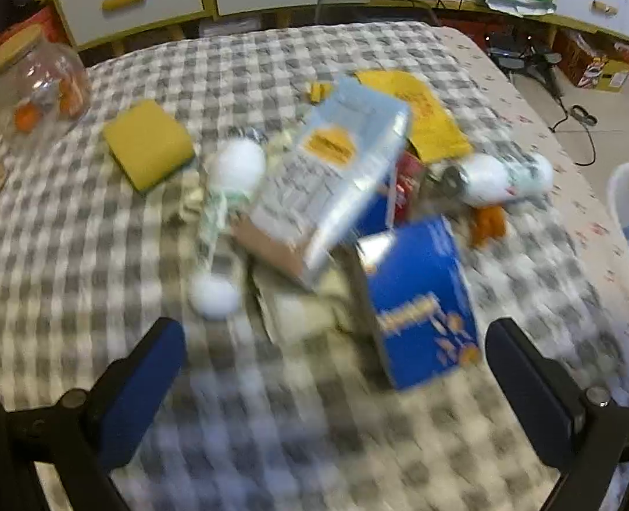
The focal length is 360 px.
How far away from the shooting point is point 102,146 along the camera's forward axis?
1.003 feet

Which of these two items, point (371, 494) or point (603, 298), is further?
point (603, 298)

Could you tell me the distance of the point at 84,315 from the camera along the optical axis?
0.225m

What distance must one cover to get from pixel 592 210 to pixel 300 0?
0.720 metres

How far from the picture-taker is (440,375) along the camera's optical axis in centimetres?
20.4

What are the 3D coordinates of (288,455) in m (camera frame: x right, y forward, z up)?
(-0.016, 0.188, -0.119)

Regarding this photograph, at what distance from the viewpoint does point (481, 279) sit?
0.767 feet

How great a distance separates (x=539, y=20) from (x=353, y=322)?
3.408ft

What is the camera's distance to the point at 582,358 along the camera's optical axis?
0.197 metres

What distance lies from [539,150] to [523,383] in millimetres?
310

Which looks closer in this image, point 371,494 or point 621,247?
point 371,494

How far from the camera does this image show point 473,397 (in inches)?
7.74

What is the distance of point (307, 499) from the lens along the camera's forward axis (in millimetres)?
174

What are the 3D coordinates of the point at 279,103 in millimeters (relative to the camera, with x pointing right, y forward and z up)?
(-35, 325, 146)

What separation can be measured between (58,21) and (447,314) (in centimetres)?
102.9

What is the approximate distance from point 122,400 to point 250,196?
0.138m

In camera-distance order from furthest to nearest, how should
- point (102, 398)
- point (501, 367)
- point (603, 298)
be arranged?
point (603, 298) > point (501, 367) > point (102, 398)

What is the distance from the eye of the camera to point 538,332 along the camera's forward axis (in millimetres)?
211

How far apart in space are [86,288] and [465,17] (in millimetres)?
1064

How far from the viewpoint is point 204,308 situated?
0.209 metres

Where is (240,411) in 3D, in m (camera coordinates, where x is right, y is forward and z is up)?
(-0.046, 0.201, -0.096)

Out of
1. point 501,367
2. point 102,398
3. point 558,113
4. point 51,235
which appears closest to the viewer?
point 102,398

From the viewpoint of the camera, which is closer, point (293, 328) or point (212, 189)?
point (212, 189)
